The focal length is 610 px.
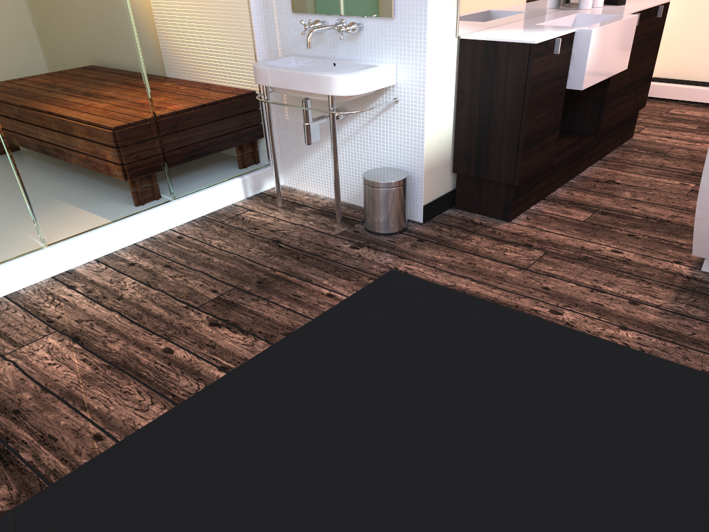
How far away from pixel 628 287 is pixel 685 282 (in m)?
0.24

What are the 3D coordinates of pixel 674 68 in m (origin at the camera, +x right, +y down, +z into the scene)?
(2.68, -1.86, 5.15)

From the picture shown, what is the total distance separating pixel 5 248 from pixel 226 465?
234 centimetres

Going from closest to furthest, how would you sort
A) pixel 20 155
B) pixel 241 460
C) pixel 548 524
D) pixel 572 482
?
pixel 548 524, pixel 572 482, pixel 241 460, pixel 20 155

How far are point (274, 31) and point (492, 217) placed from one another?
1.47 meters

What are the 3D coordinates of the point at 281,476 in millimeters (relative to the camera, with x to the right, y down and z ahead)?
(-78, 198, 651)

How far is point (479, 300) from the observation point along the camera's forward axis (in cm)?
94

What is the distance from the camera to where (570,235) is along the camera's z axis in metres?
2.92

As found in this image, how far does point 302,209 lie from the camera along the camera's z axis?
3320mm

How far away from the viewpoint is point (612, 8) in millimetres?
3485

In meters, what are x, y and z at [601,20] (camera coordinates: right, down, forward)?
(1.32, -1.45, 3.29)

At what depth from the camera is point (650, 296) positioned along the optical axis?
2.42 metres

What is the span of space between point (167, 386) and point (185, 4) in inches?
72.9

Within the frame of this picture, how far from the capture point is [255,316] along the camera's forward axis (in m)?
2.39

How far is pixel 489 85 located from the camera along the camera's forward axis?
9.20 feet

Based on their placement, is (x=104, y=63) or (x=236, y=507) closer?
(x=236, y=507)

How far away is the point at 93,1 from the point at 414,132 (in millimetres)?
1476

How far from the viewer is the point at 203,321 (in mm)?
2379

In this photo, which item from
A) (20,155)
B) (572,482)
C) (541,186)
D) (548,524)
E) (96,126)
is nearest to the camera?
(548,524)

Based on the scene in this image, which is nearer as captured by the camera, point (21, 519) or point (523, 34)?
point (21, 519)

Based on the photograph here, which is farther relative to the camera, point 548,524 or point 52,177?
point 52,177

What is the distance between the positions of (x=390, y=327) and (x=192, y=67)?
254cm

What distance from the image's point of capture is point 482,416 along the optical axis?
2.35 ft
